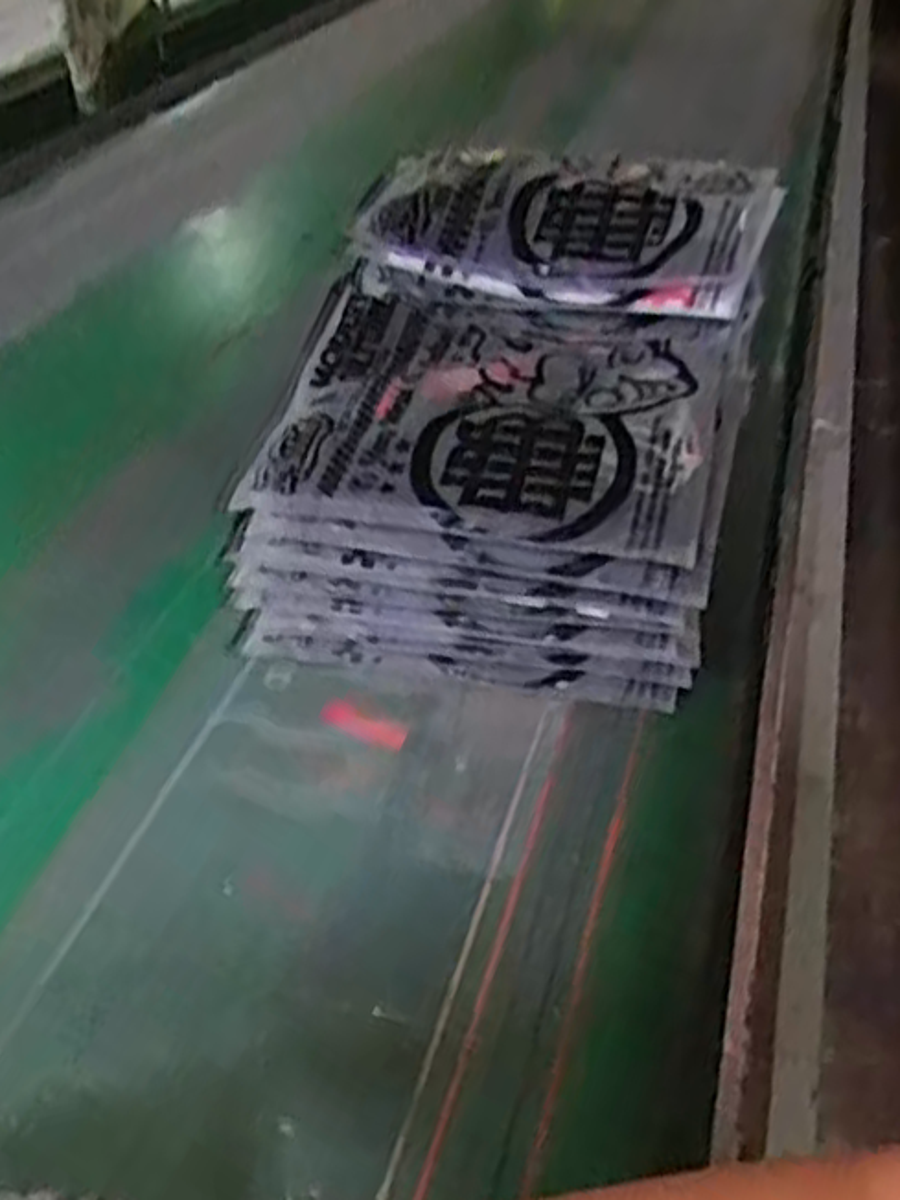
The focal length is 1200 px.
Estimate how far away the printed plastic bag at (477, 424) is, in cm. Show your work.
Edge pixels: (291, 392), (712, 449)
True span: about 29.5 cm
Apparent span = sqrt((712 - 291)^2 + (449 - 392)^2) = 425 px
Depth = focal length * true span / apparent span = 1200 * 29.5 / 425 = 83.3 cm
